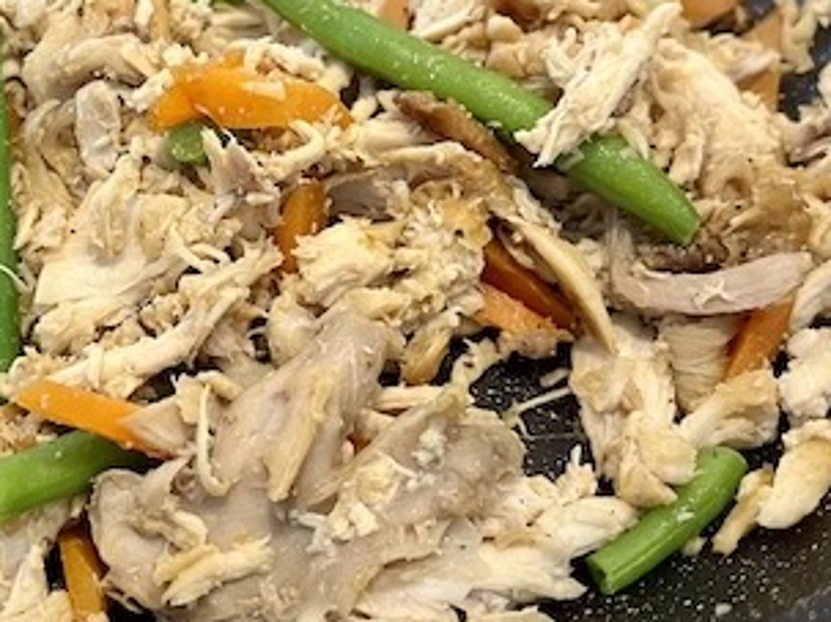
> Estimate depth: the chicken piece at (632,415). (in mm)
Approx. 435 millimetres.
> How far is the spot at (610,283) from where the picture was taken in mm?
Approx. 453 millimetres.
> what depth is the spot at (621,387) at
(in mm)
Approx. 439 millimetres.
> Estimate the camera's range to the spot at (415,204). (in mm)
Approx. 452 millimetres.
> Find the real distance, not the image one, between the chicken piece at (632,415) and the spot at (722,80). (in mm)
Approx. 75 millimetres.
